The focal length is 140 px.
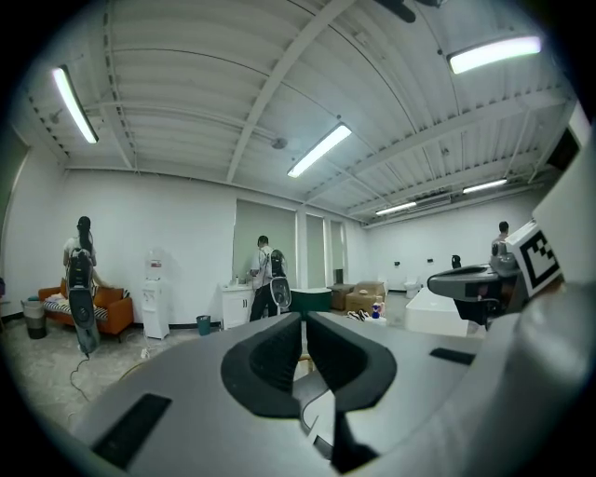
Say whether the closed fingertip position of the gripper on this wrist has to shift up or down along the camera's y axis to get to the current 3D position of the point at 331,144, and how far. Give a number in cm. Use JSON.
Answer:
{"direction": "up", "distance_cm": 117.6}

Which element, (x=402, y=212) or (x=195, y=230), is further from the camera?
(x=402, y=212)

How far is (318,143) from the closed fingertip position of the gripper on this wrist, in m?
1.81

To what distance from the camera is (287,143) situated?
1.46m

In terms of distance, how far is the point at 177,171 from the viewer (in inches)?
72.06

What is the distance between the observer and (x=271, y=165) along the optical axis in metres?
2.23

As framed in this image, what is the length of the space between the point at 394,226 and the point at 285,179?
3.87m

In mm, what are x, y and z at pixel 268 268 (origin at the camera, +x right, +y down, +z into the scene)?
(-444, 420, 1981)

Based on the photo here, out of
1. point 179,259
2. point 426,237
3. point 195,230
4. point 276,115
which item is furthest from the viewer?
point 426,237

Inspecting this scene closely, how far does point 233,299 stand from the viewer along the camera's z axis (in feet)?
6.14

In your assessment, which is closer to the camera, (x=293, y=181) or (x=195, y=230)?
(x=195, y=230)

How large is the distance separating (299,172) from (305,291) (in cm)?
219.9

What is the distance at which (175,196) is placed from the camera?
1.92 m

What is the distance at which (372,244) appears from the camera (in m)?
4.79

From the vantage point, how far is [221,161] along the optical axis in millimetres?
2004

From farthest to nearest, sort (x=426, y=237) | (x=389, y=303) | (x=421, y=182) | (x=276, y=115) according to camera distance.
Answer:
(x=426, y=237), (x=389, y=303), (x=421, y=182), (x=276, y=115)

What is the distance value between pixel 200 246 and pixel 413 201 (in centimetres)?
485.7

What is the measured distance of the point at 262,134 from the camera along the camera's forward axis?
1.57 m

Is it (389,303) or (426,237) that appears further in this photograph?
(426,237)

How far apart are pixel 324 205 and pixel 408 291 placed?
3457 mm

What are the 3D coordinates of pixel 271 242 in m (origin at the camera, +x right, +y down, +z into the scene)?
(-0.599, 0.062, 2.979)

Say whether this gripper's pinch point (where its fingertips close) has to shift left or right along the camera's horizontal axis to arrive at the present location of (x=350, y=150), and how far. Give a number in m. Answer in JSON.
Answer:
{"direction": "right", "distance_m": 0.780}

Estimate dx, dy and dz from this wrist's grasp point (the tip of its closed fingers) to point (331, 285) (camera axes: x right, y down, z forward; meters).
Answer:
(0.903, 1.226, 3.652)

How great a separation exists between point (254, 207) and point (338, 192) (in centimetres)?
197.4

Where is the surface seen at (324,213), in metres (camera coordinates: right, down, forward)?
(0.737, -0.762, 4.025)

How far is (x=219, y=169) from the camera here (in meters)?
2.19

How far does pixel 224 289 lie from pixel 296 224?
85.85 inches
